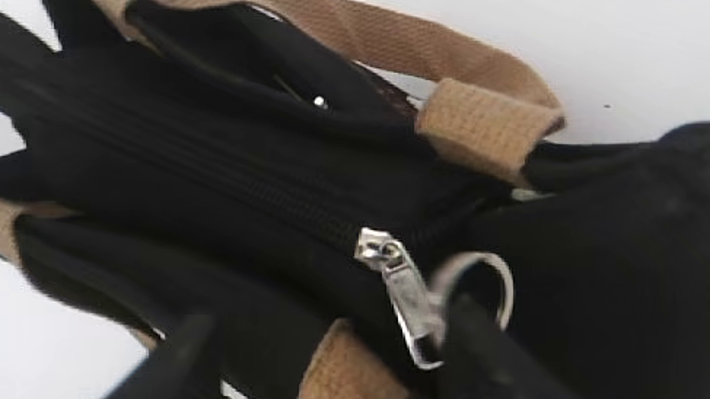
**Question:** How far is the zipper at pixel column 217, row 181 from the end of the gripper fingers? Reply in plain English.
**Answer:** From the end effector fingertips to the zipper at pixel column 217, row 181 it is 3 in.

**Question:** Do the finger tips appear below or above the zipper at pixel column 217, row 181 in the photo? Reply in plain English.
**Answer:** The finger tips appear below the zipper at pixel column 217, row 181 in the photo.

